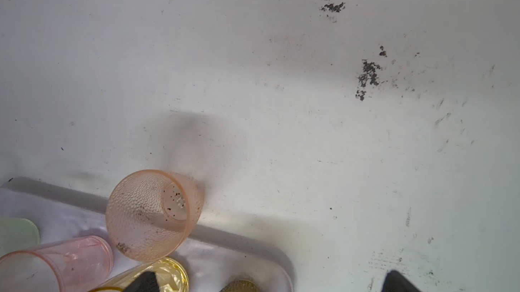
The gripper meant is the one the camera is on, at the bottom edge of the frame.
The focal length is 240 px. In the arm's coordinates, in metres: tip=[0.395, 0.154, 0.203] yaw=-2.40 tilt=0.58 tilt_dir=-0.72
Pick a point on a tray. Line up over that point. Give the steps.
Tray: at (218, 257)
Spot straight below the gripper: (279, 210)
Offset right in the picture ≈ -0.070 m
Offset up in the picture ≈ -0.050 m
Picture right, in the arm's axes = (cos(yaw), sin(yaw)) = (cos(-2.40), sin(-2.40)) = (-0.737, -0.675)
Picture up, in the arm's axes = (-sin(yaw), cos(yaw)) = (0.675, -0.737)
Move = offset right · picture right + offset up · picture up = -0.070 · (-0.737, -0.675) + (-0.050) · (0.675, -0.737) = (0.018, 0.084) m
Target = tip + move = (0.395, 0.154) + (0.018, 0.084) = (0.413, 0.238) m
Length of the move = √(0.018² + 0.084²) = 0.086 m
Lined up to begin with (within 0.02 m)? 0.086 ≥ 0.02, so no
